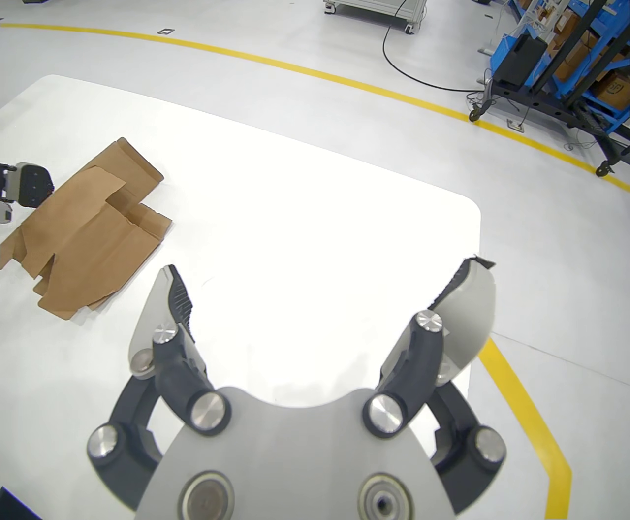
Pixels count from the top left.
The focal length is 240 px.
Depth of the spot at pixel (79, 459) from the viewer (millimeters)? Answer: 216 millimeters
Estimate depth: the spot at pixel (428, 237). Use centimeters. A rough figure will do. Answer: 36 centimeters
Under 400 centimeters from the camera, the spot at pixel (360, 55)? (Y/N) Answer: Y
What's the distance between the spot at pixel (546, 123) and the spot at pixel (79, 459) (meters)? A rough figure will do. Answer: 2.80 meters
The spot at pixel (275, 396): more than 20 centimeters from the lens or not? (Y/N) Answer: Y
